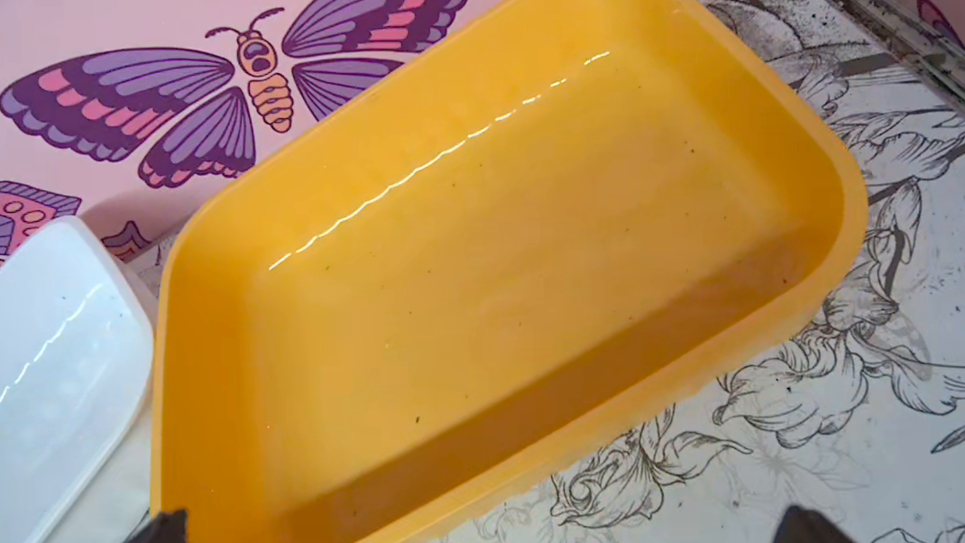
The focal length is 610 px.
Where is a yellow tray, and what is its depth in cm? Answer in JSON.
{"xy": [578, 208], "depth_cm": 36.4}
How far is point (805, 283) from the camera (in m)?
0.22
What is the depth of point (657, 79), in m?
0.39
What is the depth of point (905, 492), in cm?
23.9
